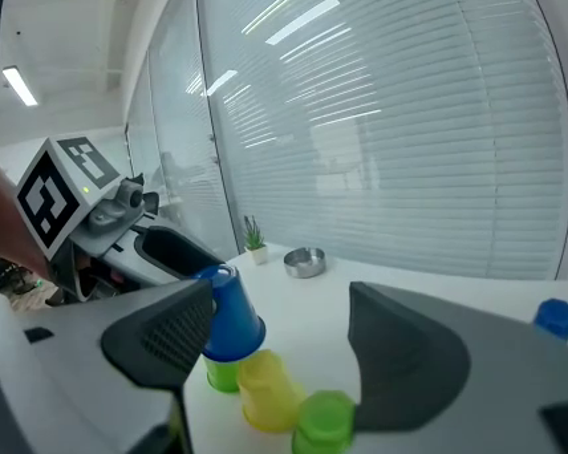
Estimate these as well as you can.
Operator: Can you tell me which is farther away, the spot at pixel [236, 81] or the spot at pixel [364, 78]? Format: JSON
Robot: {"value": "spot at pixel [236, 81]"}
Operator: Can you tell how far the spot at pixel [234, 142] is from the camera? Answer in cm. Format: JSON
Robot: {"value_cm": 72.3}
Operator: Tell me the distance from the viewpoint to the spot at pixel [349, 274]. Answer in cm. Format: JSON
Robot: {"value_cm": 43.4}
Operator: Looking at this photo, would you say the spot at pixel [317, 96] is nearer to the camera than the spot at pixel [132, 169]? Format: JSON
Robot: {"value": true}
